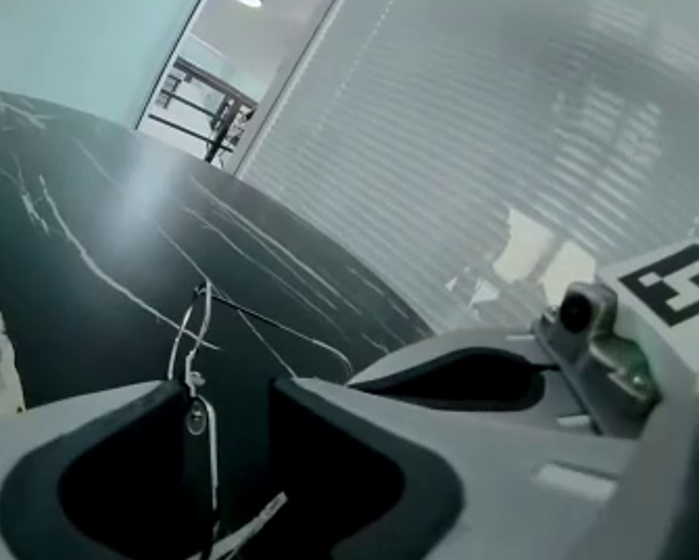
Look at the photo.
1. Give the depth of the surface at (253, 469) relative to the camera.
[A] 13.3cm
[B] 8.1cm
A
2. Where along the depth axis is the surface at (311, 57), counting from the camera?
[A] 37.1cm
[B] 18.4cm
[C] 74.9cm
C
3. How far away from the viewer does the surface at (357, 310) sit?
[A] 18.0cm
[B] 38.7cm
B
